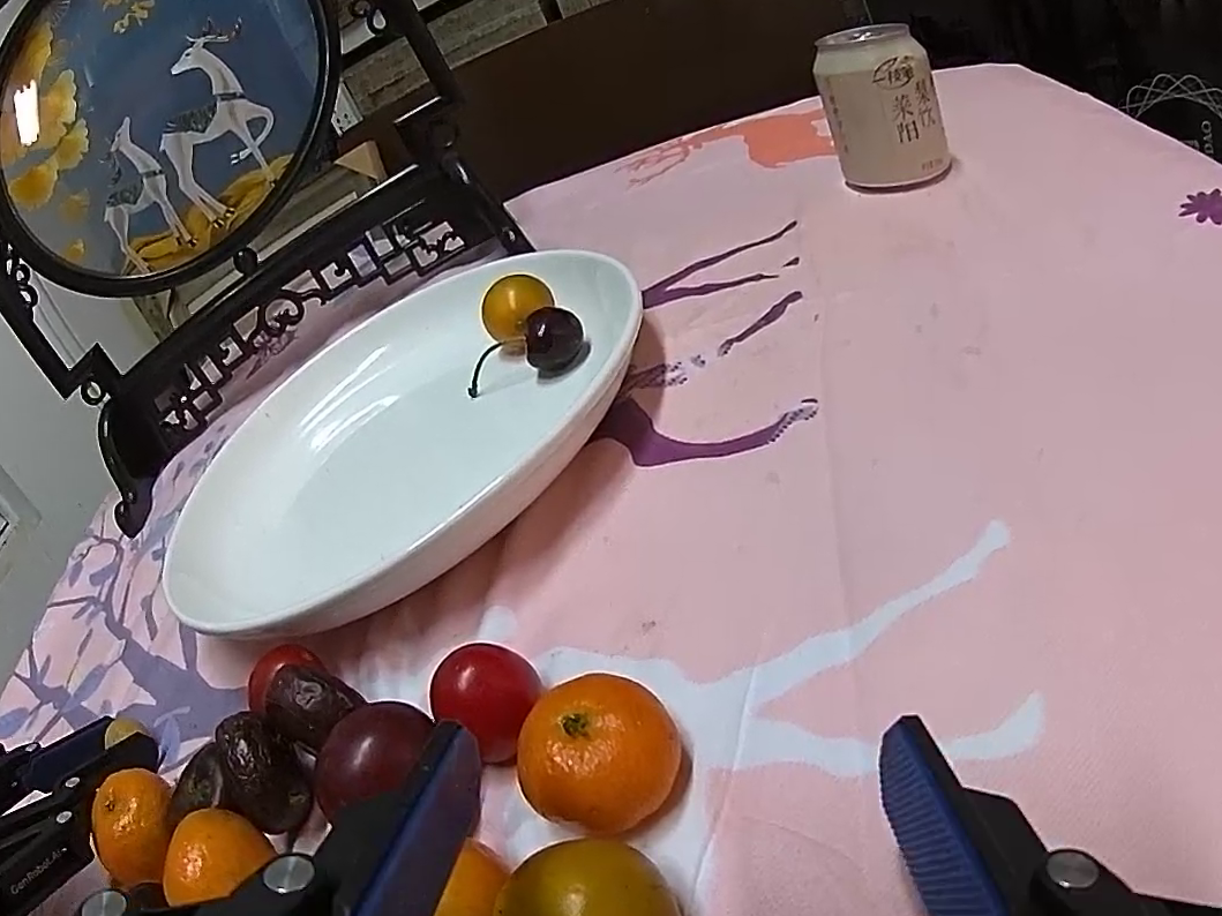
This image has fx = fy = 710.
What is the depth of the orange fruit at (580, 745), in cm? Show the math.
Actual size: about 3.7 cm
Edge pixels: (521, 726), (676, 777)
Size in pixels = sqrt((676 - 521)^2 + (777 - 726)^2) = 163 px
Distance from the camera = focal length * actual size / size in pixels = 710 * 3.7 / 163 = 16.1 cm
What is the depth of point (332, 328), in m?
0.51
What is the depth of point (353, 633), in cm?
24.3
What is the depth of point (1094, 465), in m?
0.17
